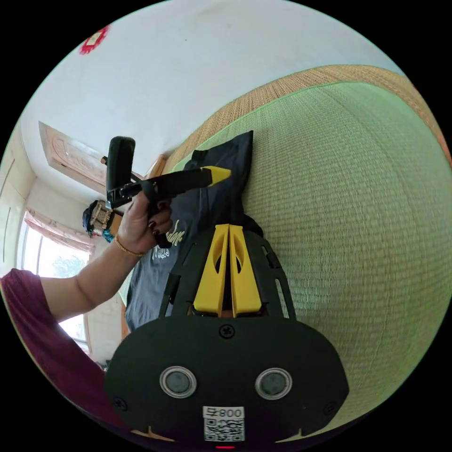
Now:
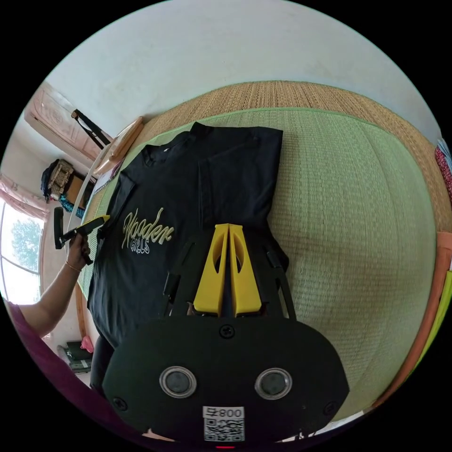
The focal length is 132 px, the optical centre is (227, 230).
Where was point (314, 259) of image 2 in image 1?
[290, 228]
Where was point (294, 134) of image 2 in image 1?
[265, 129]
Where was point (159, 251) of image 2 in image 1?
[175, 251]
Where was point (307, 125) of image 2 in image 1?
[277, 114]
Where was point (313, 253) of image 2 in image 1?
[288, 223]
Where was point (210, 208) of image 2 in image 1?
[206, 209]
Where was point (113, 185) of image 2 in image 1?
hidden
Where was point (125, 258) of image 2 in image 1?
[154, 264]
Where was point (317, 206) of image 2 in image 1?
[288, 178]
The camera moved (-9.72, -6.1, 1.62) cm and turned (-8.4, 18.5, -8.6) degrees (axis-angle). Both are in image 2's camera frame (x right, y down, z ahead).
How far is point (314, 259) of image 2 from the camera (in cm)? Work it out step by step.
Match in image 1: (290, 228)
Lens distortion: too large to triangulate
Estimated depth ~ 16.4 cm
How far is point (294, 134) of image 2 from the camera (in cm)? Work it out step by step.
Match in image 1: (265, 129)
Lens distortion: too large to triangulate
Estimated depth ~ 22.9 cm
